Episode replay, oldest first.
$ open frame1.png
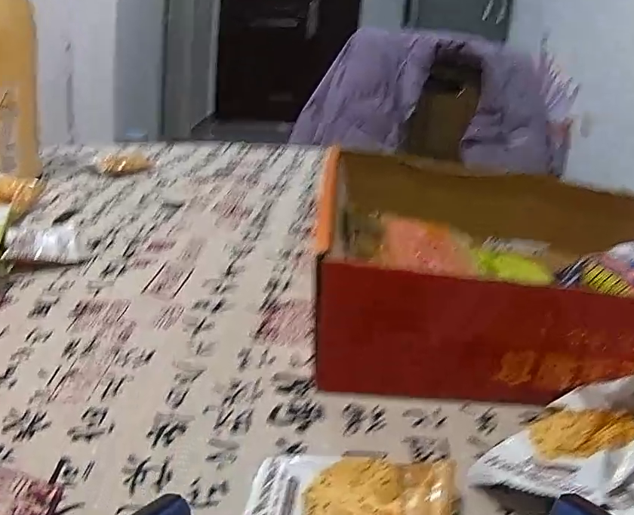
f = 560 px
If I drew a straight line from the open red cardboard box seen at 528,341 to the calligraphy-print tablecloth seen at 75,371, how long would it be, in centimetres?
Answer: Approximately 22.3 cm.
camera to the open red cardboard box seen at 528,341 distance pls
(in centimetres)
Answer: I'd estimate 24.5 cm.
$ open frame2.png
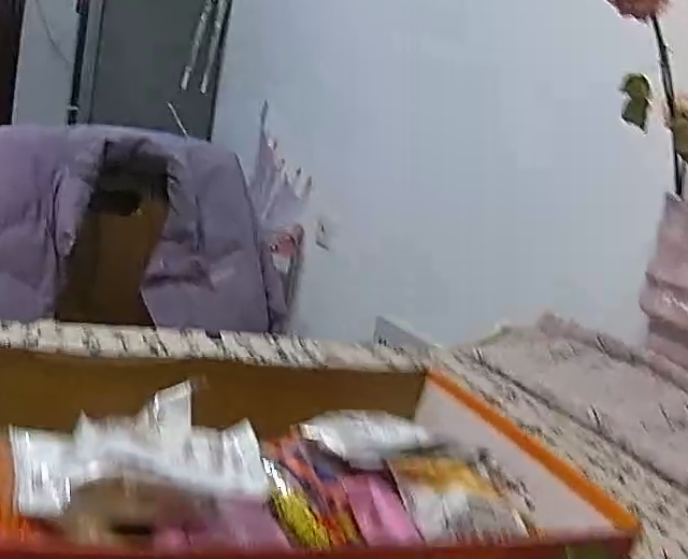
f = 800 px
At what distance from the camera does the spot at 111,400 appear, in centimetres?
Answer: 46.5 cm.
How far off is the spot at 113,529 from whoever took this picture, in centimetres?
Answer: 29.6 cm from the camera.
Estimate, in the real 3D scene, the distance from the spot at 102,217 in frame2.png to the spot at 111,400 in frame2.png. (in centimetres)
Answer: Roughly 86.8 cm.
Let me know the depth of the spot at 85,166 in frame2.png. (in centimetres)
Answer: The spot at 85,166 in frame2.png sits about 123.9 cm away.
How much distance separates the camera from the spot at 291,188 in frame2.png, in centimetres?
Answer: 239.1 cm or so.
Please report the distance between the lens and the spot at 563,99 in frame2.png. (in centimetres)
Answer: It's about 133.7 cm away.
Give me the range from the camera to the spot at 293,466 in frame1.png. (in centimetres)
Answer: The camera is 19.6 cm from the spot at 293,466 in frame1.png.
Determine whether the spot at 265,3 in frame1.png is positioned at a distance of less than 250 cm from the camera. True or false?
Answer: False
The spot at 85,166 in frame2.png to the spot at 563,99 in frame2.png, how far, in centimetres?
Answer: Around 80.8 cm, point to point.
